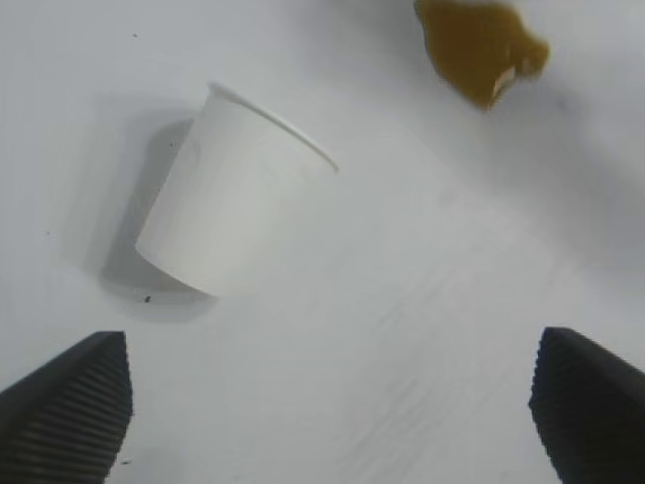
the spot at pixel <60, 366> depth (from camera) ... 4.0 inches.
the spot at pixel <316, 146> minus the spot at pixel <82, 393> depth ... 5.0 inches.
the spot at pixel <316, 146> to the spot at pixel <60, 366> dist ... 5.8 inches.
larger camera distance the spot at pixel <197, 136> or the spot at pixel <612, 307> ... The spot at pixel <612, 307>.
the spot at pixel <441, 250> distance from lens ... 11.7 inches.
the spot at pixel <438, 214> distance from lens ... 11.7 inches.
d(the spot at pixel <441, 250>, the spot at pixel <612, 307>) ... 3.9 inches.
